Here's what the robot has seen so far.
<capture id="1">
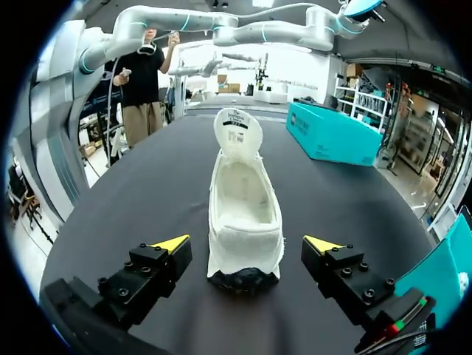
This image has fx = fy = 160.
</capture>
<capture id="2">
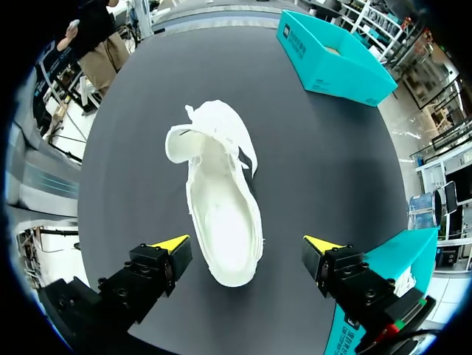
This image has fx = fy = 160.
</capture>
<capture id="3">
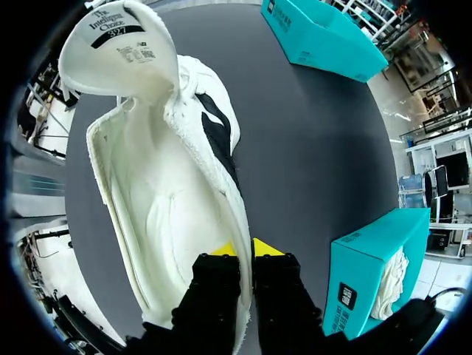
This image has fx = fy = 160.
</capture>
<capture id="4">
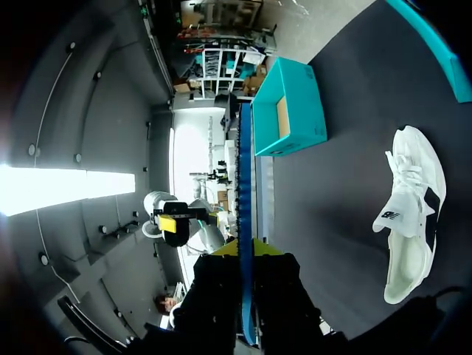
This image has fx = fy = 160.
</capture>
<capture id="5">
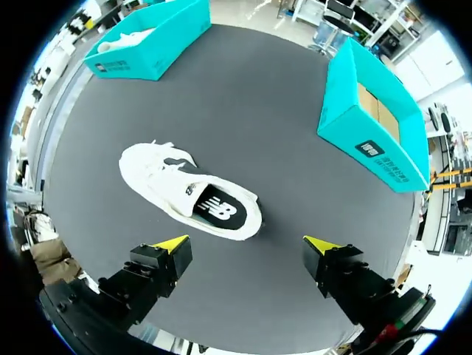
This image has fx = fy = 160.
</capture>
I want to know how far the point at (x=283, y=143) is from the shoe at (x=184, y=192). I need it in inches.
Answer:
approx. 8 inches
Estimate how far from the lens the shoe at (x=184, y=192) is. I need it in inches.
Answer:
approx. 8 inches
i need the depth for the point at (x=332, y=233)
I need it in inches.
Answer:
approx. 12 inches
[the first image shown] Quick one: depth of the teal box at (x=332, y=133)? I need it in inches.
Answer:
approx. 16 inches
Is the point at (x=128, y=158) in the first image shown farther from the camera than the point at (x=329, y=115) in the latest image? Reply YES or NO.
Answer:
YES
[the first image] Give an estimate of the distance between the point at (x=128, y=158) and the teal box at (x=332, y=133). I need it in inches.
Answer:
approx. 27 inches
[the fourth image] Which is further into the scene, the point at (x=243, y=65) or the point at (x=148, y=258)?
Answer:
the point at (x=148, y=258)
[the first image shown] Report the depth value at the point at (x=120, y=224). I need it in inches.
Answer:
approx. 8 inches
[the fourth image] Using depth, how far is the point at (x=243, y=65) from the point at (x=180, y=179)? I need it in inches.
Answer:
approx. 144 inches
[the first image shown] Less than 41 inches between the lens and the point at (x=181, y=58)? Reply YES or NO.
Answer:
NO
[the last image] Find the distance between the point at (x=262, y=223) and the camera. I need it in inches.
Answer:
approx. 11 inches
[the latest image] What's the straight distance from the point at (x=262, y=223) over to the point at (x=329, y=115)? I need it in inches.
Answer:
approx. 10 inches
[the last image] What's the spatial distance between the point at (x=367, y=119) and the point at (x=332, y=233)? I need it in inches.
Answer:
approx. 10 inches
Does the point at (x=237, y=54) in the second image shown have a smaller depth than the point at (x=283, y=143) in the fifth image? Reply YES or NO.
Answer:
NO
